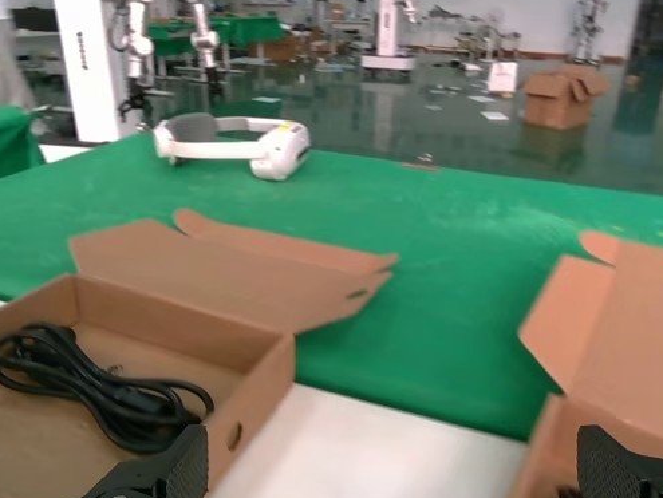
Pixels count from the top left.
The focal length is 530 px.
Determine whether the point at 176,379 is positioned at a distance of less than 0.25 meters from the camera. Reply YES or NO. NO
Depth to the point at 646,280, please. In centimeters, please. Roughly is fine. Maybe 44 centimeters.
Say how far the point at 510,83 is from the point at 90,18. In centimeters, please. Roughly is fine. 349 centimeters
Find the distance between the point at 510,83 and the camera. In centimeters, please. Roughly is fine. Approximately 456 centimeters.
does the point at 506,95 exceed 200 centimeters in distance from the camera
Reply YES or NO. YES
